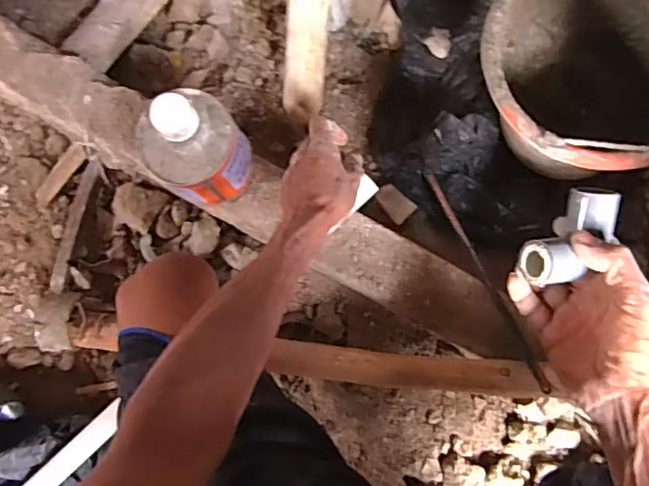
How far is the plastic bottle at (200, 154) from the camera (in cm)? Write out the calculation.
Edges: (194, 89), (195, 205)
Physical span ≈ 12.2 cm
Span in pixels = √((195 - 194)² + (205 - 89)²) = 116 px
Focal length ≈ 570 px
Depth = focal length × physical span / span in pixels = 570 × 12.2 / 116 = 59.9 cm
